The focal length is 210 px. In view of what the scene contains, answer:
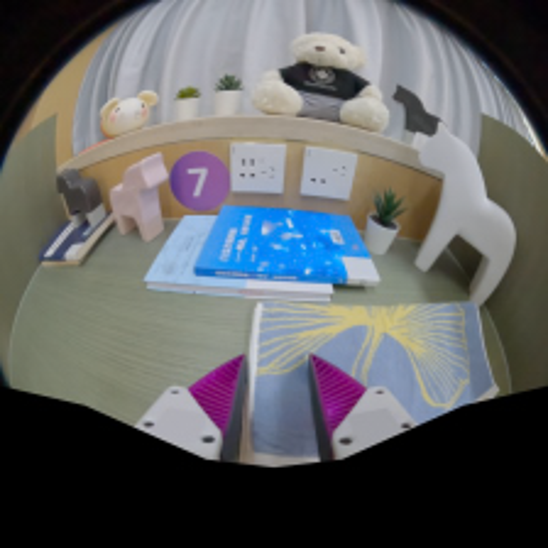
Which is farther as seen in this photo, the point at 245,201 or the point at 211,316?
the point at 245,201

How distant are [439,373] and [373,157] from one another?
33.9 centimetres

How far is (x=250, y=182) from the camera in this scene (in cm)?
33.9

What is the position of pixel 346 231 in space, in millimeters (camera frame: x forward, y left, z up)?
(336, -118, 70)

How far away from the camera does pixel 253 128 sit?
281mm

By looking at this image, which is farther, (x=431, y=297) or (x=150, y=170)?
(x=431, y=297)

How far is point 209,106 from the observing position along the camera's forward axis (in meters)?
0.418

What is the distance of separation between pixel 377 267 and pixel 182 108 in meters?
0.522

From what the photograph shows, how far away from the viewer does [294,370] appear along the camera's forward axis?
0.610ft

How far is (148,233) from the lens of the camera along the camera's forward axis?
0.329m

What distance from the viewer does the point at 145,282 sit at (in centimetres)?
26.5

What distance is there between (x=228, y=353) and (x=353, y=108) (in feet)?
1.344

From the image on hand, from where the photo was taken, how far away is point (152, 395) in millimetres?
157

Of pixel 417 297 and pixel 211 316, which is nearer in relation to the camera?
pixel 211 316

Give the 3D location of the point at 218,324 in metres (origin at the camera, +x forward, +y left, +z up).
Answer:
(0.229, 0.062, -0.056)

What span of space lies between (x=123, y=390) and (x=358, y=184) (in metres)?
0.451

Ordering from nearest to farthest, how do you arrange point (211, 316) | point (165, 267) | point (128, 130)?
point (211, 316), point (165, 267), point (128, 130)

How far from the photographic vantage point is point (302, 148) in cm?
30.0

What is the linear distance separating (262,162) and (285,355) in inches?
11.28

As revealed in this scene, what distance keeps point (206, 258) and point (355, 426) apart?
250 mm

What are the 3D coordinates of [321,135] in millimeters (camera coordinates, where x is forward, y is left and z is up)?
(284, -75, 219)

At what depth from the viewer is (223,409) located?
86 mm

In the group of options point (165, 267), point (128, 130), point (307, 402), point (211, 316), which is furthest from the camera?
point (128, 130)
